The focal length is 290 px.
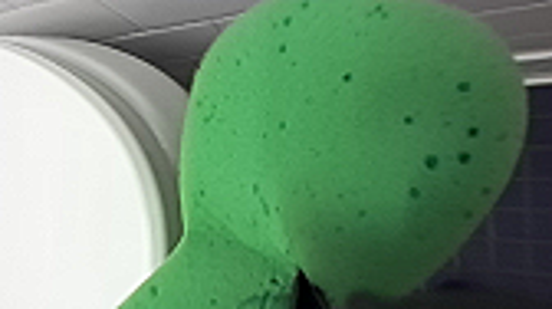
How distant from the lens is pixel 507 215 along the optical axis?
47.9cm

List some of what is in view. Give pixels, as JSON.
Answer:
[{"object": "bright green sponge", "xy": [353, 149]}, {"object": "white lid", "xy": [70, 179]}]

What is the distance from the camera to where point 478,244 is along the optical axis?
0.492 metres

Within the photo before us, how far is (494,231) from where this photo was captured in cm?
48.7
